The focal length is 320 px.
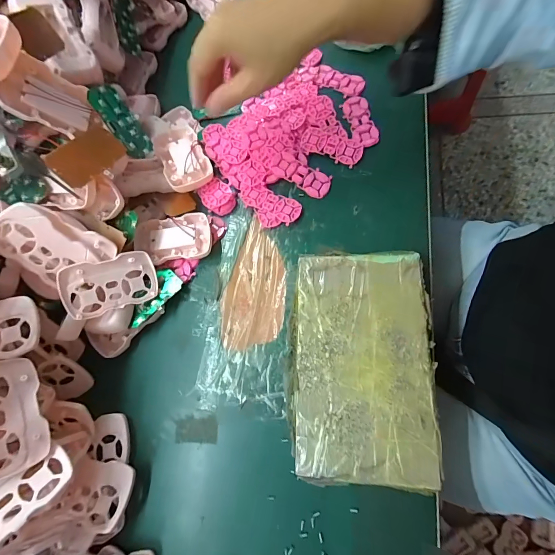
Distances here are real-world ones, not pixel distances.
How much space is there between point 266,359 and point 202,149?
262mm

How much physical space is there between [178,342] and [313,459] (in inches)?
7.21

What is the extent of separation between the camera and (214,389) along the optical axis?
331 mm

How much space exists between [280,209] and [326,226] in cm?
5.7

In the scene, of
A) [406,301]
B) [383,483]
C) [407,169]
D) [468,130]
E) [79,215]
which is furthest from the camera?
[468,130]

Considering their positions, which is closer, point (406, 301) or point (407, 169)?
point (406, 301)

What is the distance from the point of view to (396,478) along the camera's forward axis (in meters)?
0.259

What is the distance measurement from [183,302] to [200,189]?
0.460 ft

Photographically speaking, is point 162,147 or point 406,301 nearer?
point 406,301

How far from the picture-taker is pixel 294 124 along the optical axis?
1.311 feet

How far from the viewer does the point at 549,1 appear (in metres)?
0.245

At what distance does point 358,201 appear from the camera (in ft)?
1.205

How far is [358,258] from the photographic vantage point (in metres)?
0.320

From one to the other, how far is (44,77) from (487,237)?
21.51 inches

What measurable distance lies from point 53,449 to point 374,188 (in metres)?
0.405

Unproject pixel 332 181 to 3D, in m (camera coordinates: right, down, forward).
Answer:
(0.065, -0.114, 0.376)

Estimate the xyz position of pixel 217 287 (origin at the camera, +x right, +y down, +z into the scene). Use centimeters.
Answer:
(-6.9, 1.1, 36.4)

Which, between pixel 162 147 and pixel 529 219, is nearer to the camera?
pixel 162 147

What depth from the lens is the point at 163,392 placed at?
1.121 feet

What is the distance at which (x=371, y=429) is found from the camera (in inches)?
10.76

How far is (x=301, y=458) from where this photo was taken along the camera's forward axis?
0.276 meters

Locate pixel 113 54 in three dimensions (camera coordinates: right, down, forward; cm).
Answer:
(-21.1, -28.6, 40.6)

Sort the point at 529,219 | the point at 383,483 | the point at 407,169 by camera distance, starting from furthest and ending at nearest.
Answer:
the point at 529,219
the point at 407,169
the point at 383,483
